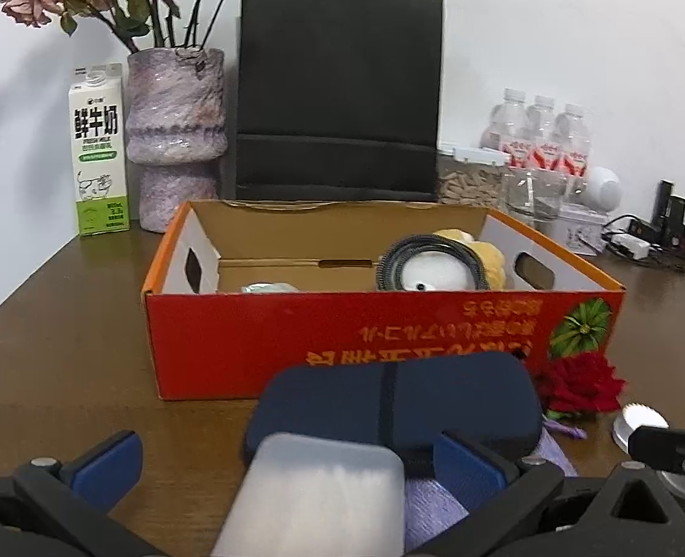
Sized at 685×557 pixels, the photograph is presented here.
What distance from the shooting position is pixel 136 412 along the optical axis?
0.246 meters

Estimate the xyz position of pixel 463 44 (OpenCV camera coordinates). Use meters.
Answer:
(0.198, -0.369, 0.640)

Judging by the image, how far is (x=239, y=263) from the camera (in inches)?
18.29

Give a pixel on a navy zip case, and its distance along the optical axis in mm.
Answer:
(390, 406), 203 mm

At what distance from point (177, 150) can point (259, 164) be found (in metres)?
0.104

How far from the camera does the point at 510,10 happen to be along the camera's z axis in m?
0.622

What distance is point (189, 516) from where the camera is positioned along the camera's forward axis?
181 mm

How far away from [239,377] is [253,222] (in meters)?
0.231

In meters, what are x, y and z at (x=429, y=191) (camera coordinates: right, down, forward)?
(0.117, -0.116, 0.599)

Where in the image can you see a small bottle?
(268, 289)

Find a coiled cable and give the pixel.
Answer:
(389, 270)

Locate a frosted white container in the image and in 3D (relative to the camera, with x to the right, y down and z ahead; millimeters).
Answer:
(317,498), at (-8, 77, 149)

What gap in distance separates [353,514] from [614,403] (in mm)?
203

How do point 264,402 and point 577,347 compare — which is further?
point 577,347

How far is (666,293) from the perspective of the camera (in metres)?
0.528

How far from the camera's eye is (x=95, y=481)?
10.0 centimetres

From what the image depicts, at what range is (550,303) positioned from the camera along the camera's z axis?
282 mm

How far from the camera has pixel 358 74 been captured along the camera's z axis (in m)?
0.537

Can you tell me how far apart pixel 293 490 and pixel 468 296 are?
0.526 ft

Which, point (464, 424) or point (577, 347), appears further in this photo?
point (577, 347)

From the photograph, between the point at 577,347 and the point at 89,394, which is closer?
the point at 89,394
